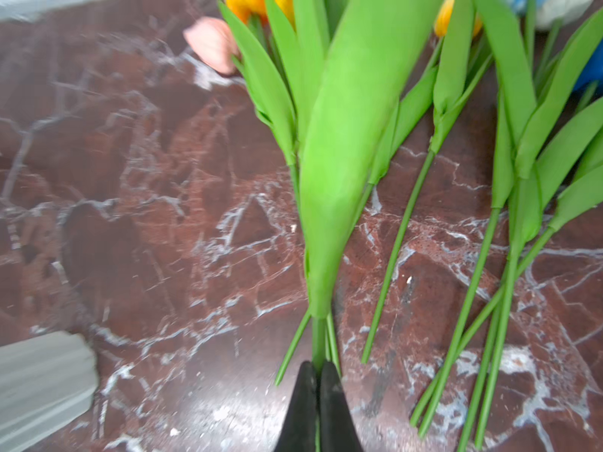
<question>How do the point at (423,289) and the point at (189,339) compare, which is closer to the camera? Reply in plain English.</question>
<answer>It looks like the point at (423,289) is nearer.</answer>
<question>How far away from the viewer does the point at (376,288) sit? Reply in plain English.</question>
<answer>The camera is 20.2cm from the point at (376,288).</answer>
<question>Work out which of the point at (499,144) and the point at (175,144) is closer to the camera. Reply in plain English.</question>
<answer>The point at (499,144) is closest.</answer>
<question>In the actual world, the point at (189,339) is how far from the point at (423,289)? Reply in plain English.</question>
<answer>~21.1cm</answer>
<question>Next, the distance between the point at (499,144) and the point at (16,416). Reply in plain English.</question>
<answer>They're about 39.9cm apart.</answer>
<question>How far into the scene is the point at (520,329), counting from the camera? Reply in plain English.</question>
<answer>17.5cm, roughly.</answer>
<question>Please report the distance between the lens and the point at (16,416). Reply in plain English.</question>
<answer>Close to 20.1cm.</answer>
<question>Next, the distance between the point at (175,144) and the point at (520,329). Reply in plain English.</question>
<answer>Straight line: 33.0cm.</answer>
